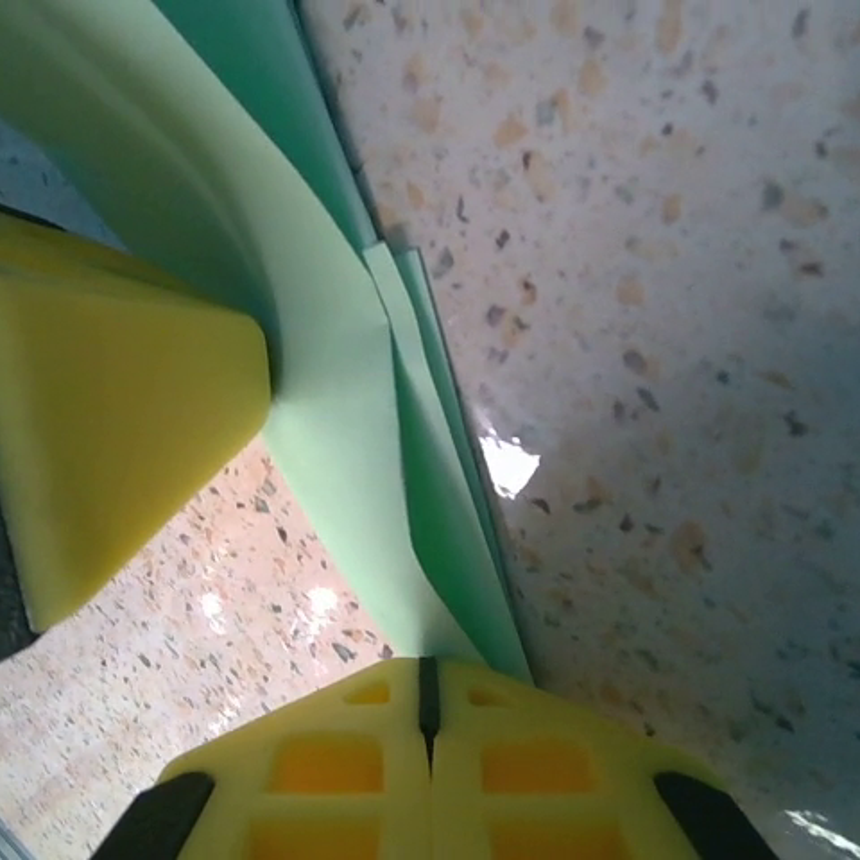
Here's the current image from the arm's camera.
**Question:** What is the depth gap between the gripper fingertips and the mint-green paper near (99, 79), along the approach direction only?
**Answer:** approx. 2.9 centimetres

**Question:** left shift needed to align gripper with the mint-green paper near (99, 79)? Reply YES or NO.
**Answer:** YES

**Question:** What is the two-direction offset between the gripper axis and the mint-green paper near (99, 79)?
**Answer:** 4.2 centimetres left / 7.4 centimetres up

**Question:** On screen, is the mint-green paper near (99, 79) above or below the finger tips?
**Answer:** above

